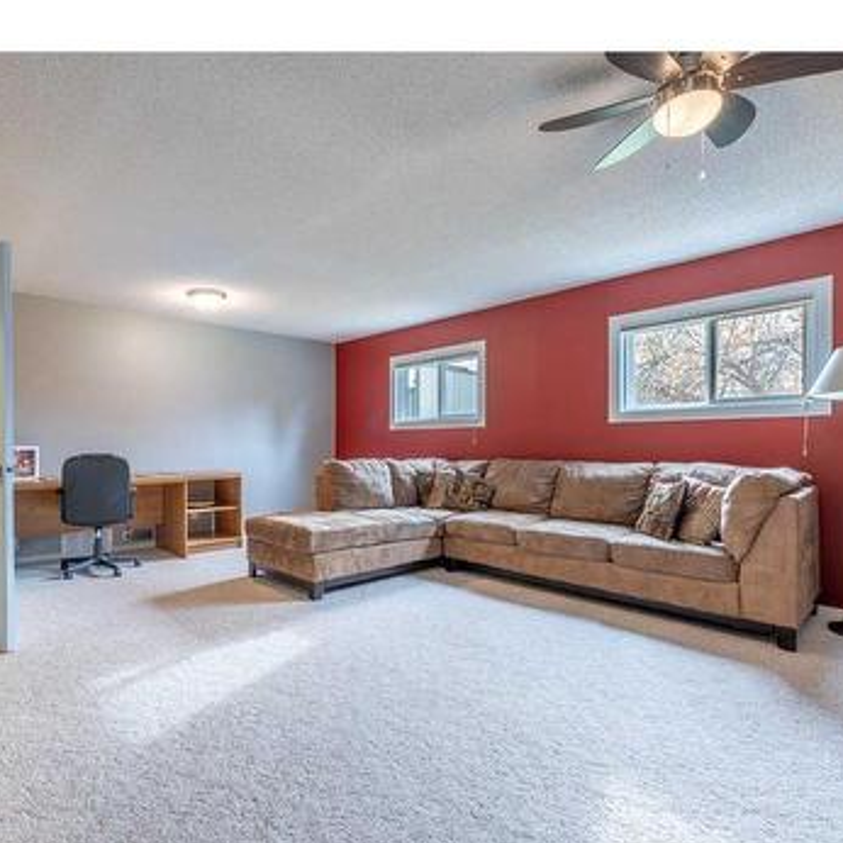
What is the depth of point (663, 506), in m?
3.25
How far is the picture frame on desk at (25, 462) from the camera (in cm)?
455.5
